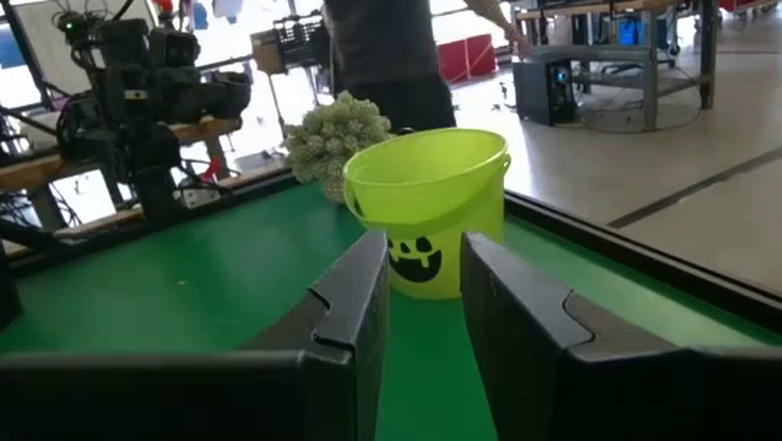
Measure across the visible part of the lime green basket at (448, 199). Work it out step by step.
Actual span ≈ 14.6 cm
Opposite edges: (426, 132), (426, 298)
Span in pixels = 298 - 132 = 166 px
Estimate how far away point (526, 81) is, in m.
3.11
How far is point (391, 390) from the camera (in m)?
0.30
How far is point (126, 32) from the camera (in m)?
0.57
